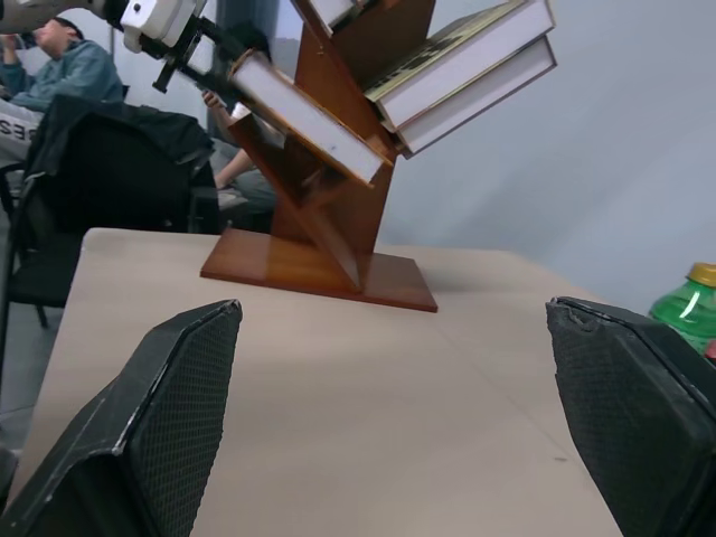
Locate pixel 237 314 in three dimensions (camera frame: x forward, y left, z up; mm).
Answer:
(102, 27, -12)

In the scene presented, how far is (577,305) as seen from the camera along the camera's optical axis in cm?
9.1

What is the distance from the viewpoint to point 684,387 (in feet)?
0.204

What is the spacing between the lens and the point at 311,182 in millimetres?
593

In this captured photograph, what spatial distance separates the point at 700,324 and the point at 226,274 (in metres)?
0.529

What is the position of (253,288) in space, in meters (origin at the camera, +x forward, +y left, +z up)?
(0.557, 0.125, -0.029)

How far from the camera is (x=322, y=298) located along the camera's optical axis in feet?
1.849

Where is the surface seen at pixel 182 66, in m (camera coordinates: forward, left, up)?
(0.398, 0.154, 0.180)

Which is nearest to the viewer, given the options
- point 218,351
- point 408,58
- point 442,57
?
point 218,351

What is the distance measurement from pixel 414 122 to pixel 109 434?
0.425 m

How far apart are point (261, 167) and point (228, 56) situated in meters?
0.126

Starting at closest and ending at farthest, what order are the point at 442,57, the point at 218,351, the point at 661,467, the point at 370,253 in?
the point at 661,467
the point at 218,351
the point at 442,57
the point at 370,253

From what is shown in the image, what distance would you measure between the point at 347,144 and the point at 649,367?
1.333 ft

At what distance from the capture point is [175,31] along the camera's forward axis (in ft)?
1.216

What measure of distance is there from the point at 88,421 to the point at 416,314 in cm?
52.2

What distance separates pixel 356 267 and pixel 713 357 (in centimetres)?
42.4

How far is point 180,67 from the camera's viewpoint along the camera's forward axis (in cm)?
39.8

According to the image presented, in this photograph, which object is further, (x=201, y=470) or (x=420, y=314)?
(x=420, y=314)

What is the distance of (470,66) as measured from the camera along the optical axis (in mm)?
417

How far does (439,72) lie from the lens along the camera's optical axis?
1.366 feet

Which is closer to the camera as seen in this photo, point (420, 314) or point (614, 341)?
point (614, 341)

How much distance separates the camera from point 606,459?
0.076m

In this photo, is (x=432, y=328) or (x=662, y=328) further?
(x=432, y=328)
